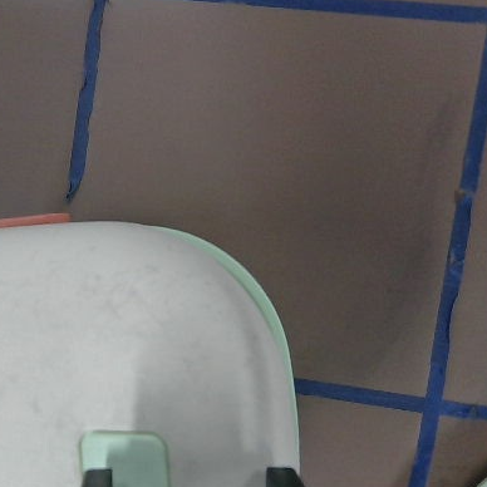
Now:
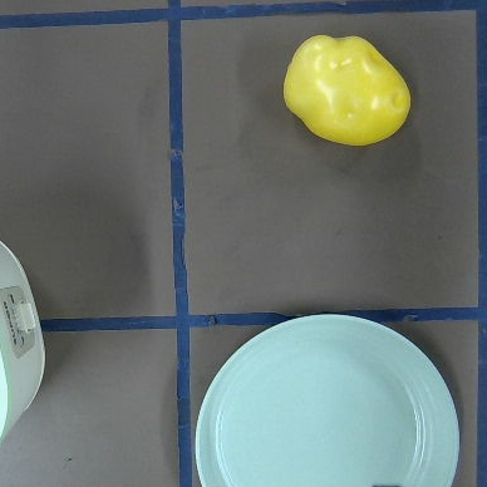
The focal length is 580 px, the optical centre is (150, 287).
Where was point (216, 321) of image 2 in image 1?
[477, 414]
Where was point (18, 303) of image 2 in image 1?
hidden
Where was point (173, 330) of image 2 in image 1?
[418, 415]
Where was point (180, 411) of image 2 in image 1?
out of view
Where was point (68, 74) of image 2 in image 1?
[344, 75]
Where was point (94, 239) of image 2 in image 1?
[339, 285]
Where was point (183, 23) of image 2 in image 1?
out of view
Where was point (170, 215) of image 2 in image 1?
[442, 271]
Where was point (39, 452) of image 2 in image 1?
out of view
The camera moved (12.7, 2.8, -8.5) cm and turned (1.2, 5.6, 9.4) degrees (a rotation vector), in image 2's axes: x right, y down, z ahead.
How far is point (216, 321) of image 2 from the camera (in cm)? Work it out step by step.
In image 1: (477, 414)
Lens distortion: small
Corrected for the turn = (477, 414) rotated by (-1.2, -5.6, -9.4) degrees = (423, 372)
Parallax in x = 423 - 216 = 207 px
Pixels from centre = 423 - 150 = 273 px
Depth = (focal length × move right - pixels from centre × move ahead) / parallax = (580 × 12.7 - 273 × (-8.5)) / 207 = (7366 - (-2320.5)) / 207 = 9686.5 / 207 = 46.8 cm
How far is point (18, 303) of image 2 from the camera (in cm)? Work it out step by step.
In image 1: hidden, so can't triangulate
Depth by eye ≈ 38.2 cm
